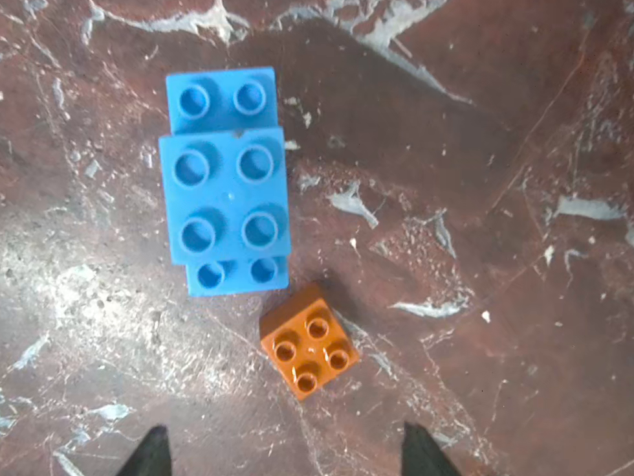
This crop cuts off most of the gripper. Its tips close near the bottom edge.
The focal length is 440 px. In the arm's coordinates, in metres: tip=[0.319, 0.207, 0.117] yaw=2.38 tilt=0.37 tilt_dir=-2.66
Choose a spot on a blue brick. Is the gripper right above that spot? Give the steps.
Blue brick: at (215, 101)
Where the gripper would land: (259, 289)
Error right in the picture ≈ -0.017 m
Error up in the picture ≈ 0.073 m
Picture right, in the arm's axes = (cos(yaw), sin(yaw)) = (cos(2.38), sin(2.38)) = (-0.724, 0.690)
Picture up, in the arm's axes = (-sin(yaw), cos(yaw)) = (-0.690, -0.724)
Move = error right · picture right + error up · picture up = -0.017 · (-0.724, 0.690) + 0.073 · (-0.690, -0.724) = (-0.038, -0.065) m
New position = tip + move = (0.319, 0.207) + (-0.038, -0.065) = (0.281, 0.142) m
Length of the move = √((-0.038)² + (-0.065)²) = 0.075 m
Lined up (within 0.02 m)? 0.075 ≥ 0.02, so no
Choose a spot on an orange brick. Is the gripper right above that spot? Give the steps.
Orange brick: at (310, 349)
Where the gripper would land: (259, 289)
Error right in the picture ≈ 0.020 m
Error up in the picture ≈ -0.020 m
Picture right, in the arm's axes = (cos(yaw), sin(yaw)) = (cos(2.38), sin(2.38)) = (-0.724, 0.690)
Picture up, in the arm's axes = (-sin(yaw), cos(yaw)) = (-0.690, -0.724)
Move = error right · picture right + error up · picture up = 0.020 · (-0.724, 0.690) + (-0.020) · (-0.690, -0.724) = (-0.001, 0.028) m
New position = tip + move = (0.319, 0.207) + (-0.001, 0.028) = (0.318, 0.235) m
Length of the move = √((-0.001)² + 0.028²) = 0.028 m
Lined up (within 0.02 m)? 0.028 ≥ 0.02, so no
